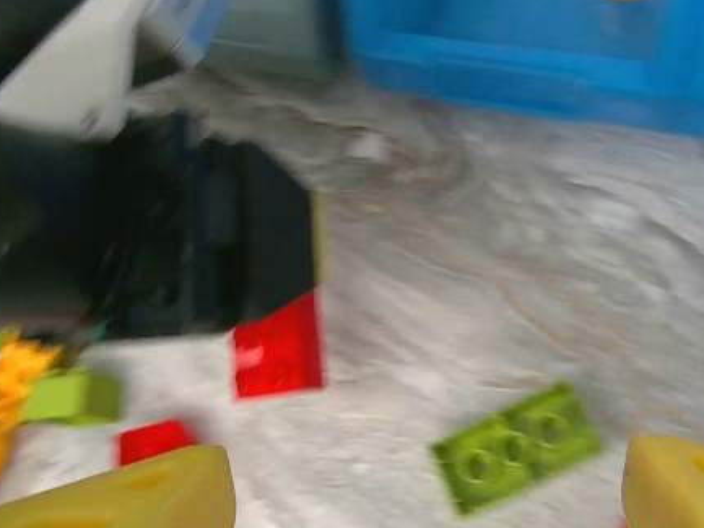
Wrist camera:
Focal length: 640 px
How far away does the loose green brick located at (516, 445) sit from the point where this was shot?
About 0.252 metres from the camera.
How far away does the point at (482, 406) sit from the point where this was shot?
About 0.281 metres from the camera.
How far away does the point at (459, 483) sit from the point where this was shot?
About 0.254 metres from the camera.
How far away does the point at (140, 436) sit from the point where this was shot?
About 0.305 metres from the camera.
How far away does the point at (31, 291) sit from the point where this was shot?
About 0.163 metres from the camera.
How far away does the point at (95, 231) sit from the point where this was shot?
About 0.173 metres from the camera.
